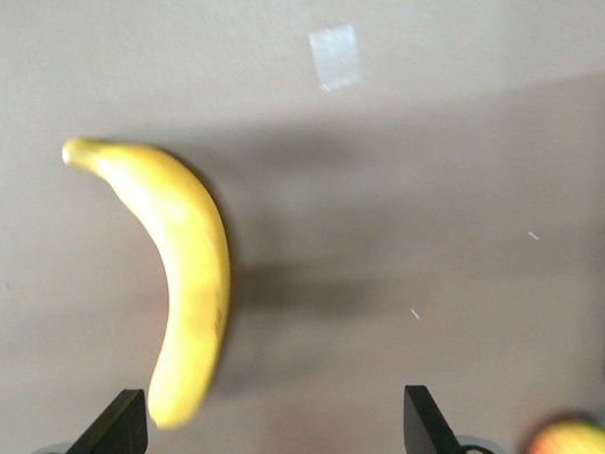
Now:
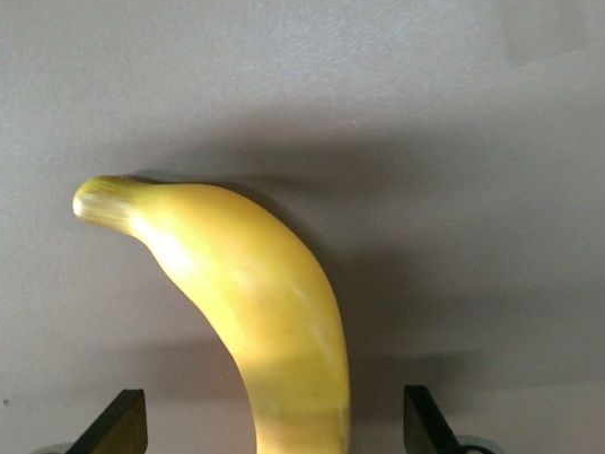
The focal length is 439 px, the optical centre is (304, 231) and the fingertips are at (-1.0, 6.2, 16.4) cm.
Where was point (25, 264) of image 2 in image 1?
[26, 193]
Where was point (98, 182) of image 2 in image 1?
[78, 140]
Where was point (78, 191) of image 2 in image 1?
[64, 145]
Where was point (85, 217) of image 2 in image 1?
[68, 162]
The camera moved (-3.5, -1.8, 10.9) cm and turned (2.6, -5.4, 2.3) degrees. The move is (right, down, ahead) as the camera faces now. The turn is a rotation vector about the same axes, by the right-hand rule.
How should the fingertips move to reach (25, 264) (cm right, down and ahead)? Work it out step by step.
In image 1: (26, 193)
Lens distortion: small
With the camera's turn undone = (26, 193) rotated by (-2.6, 5.4, -2.3) degrees = (81, 224)
Disparity in x = 81 - 25 = 56 px
Pixels from centre = 81 - 304 = -223 px
Depth = (focal length * move right - pixels from centre * move ahead) / disparity = (439 * (-3.5) - (-223) * 10.9) / 56 = (-1536.5 - (-2430.7)) / 56 = 894.2 / 56 = 16.0 cm
Right of the camera = (x - centre x) * depth / focal length = (25 - 304) * 16.0 / 439 = -10.2 cm
Down from the camera = (y - centre y) * depth / focal length = (264 - 231) * 16.0 / 439 = 1.2 cm
From the fingertips = (right, down, depth) - fingertips = (-10.2, 1.2, 16.0) - (-1.0, 6.2, 16.4) = (-9.2, -5.0, -0.4) cm
Between the fingers? no
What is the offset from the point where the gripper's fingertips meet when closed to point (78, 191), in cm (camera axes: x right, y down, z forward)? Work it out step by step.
In image 1: (64, 145)
Lens distortion: small
With the camera's turn undone = (64, 145) rotated by (-2.6, 5.4, -2.3) degrees = (114, 177)
Disparity in x = 114 - 78 = 36 px
Pixels from centre = 114 - 304 = -190 px
Depth = (focal length * move right - pixels from centre * move ahead) / disparity = (439 * (-3.5) - (-190) * 10.9) / 36 = (-1536.5 - (-2071)) / 36 = 534.5 / 36 = 14.8 cm
Right of the camera = (x - centre x) * depth / focal length = (78 - 304) * 14.8 / 439 = -7.6 cm
Down from the camera = (y - centre y) * depth / focal length = (191 - 231) * 14.8 / 439 = -1.3 cm
From the fingertips = (right, down, depth) - fingertips = (-7.6, -1.3, 14.8) - (-1.0, 6.2, 16.4) = (-6.6, -7.5, -1.6) cm
Between the fingers? no
